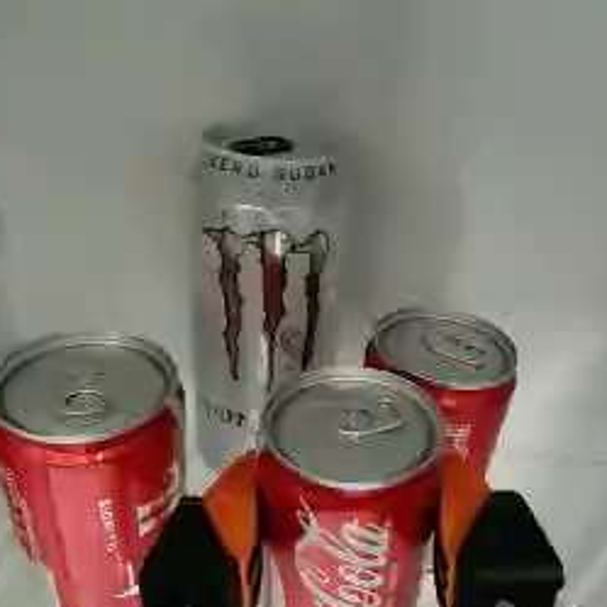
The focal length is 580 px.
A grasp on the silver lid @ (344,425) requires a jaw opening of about 47 millimetres.
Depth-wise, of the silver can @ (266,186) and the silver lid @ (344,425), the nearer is the silver lid.
